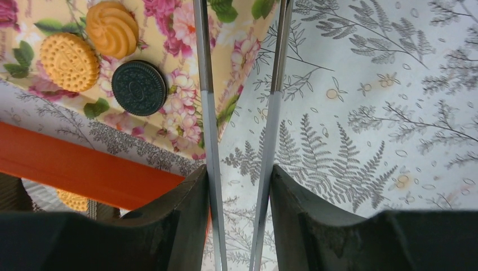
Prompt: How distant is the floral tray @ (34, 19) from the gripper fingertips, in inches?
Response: 8.5 in

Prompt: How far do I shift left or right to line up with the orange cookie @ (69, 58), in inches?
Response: left: 5.6 in

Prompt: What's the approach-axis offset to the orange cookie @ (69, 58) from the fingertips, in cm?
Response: 9.6 cm

